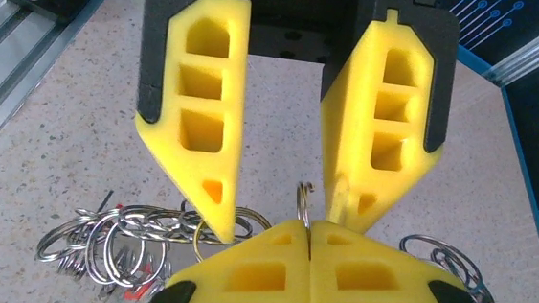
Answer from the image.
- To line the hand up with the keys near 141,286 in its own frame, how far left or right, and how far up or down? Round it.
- Left: 12 centimetres and down: 17 centimetres
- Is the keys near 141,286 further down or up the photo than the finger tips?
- Down
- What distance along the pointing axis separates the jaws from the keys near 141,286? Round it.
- Approximately 12 centimetres
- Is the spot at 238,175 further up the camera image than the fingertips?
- Yes
